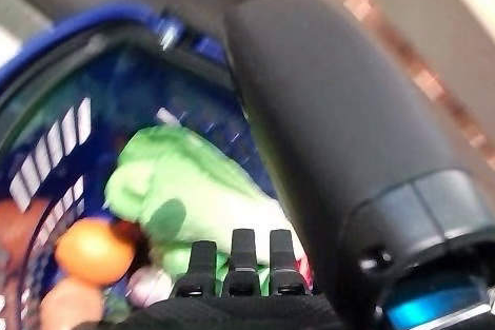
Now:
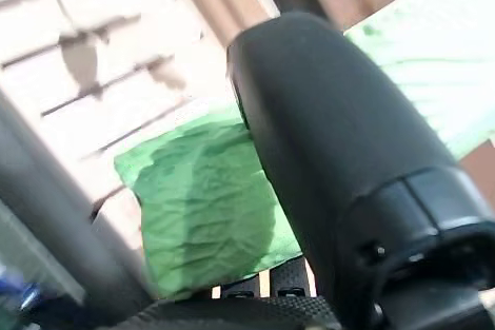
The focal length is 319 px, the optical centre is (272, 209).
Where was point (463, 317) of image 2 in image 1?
on the gripper
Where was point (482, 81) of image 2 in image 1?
out of view
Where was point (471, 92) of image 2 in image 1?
out of view
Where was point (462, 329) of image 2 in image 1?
on the gripper
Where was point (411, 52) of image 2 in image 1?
out of view
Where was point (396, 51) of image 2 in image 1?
out of view
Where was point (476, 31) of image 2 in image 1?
out of view
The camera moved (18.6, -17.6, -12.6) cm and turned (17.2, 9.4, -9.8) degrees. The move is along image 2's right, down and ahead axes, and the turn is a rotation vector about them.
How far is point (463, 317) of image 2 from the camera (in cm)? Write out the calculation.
In image 1: it moves with the camera, so can't triangulate
Depth ~ 5.4 cm
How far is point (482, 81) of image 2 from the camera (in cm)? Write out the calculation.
In image 1: out of view, so can't triangulate
Depth ~ 11.1 cm
